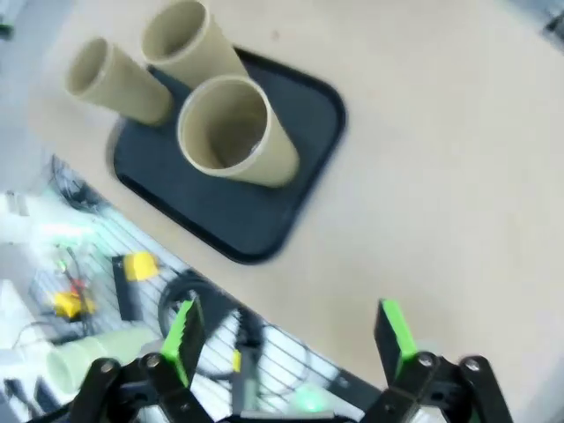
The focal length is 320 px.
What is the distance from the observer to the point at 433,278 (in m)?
0.362

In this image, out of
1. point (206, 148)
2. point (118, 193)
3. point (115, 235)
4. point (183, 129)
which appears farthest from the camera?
point (115, 235)

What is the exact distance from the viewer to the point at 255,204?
0.418 meters

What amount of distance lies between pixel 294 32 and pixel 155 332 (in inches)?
25.14

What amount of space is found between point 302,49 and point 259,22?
0.296 ft

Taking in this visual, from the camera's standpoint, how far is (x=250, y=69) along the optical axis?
0.423m

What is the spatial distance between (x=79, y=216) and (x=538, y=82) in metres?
0.950

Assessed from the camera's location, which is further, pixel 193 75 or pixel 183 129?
pixel 193 75

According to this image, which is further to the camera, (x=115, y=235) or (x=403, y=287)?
(x=115, y=235)

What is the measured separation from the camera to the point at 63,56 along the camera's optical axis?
0.545 meters

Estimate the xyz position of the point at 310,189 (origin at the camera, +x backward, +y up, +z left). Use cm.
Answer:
(-39.7, 3.8, -3.0)

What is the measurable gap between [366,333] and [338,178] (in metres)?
0.200

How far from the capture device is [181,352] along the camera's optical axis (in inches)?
4.15

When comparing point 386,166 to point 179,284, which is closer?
point 386,166

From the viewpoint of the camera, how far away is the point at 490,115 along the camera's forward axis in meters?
0.347

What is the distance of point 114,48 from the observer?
30.2 centimetres

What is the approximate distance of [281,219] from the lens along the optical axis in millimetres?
408

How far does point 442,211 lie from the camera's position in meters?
0.362

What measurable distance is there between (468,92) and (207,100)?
1.080 feet

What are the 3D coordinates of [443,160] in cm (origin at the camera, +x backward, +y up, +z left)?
(-36.3, 7.3, -19.6)

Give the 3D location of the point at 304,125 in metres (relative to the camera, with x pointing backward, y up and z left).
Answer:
(-0.402, 0.122, -0.023)

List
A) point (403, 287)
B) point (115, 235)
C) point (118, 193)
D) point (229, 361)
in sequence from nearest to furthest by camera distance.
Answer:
point (403, 287), point (118, 193), point (229, 361), point (115, 235)

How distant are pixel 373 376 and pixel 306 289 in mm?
149
